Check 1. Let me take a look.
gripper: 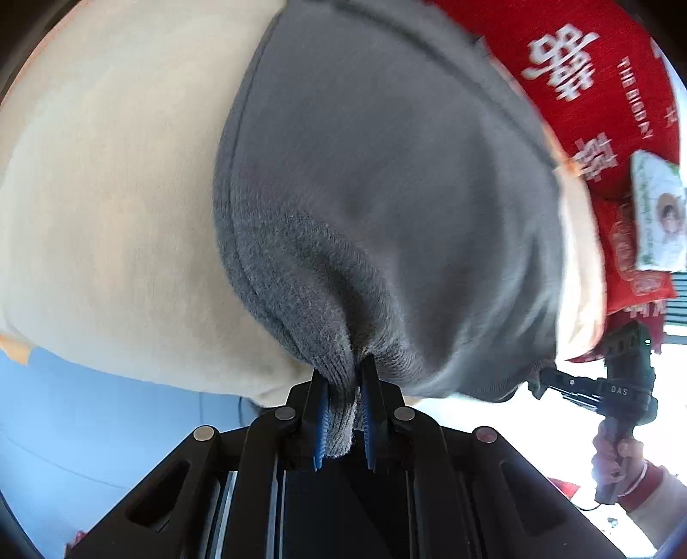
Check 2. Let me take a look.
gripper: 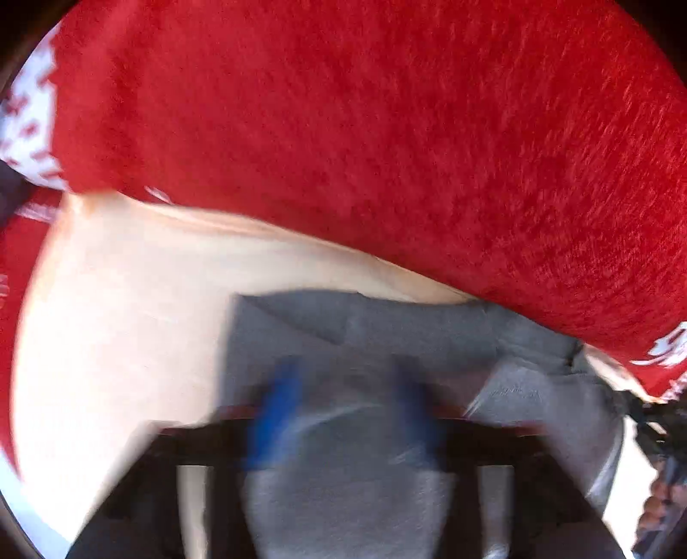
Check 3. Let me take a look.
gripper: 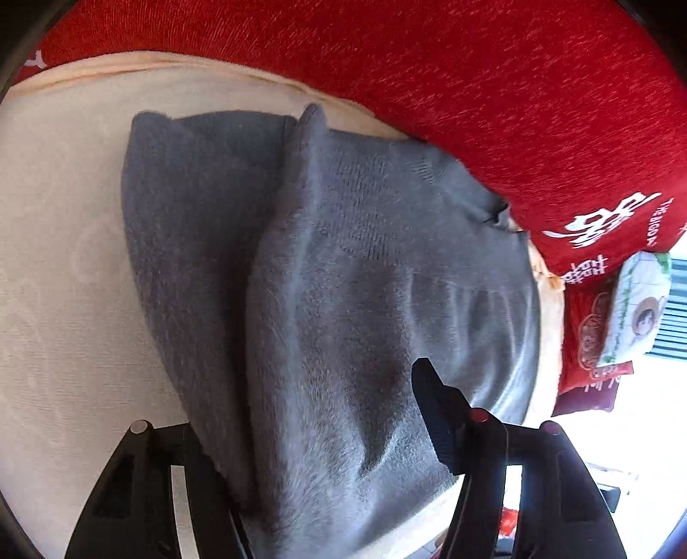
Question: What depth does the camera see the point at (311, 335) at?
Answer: 11.0 centimeters

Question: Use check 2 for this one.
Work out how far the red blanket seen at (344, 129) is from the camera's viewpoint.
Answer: 9.9 centimeters

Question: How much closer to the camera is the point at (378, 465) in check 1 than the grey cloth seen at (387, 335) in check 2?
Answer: 12.8 centimeters

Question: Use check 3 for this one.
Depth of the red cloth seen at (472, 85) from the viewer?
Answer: 12.8 centimeters

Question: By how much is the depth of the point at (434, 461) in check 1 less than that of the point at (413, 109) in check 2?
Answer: 2.7 centimeters

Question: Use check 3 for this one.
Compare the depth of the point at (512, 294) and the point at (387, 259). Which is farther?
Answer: the point at (512, 294)

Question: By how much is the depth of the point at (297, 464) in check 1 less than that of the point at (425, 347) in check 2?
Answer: 12.6 centimeters

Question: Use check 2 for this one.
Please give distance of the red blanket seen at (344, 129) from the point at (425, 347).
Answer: 15.7 centimeters

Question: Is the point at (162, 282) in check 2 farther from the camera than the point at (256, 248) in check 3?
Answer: yes

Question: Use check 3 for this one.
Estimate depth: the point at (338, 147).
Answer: 13.5 centimeters

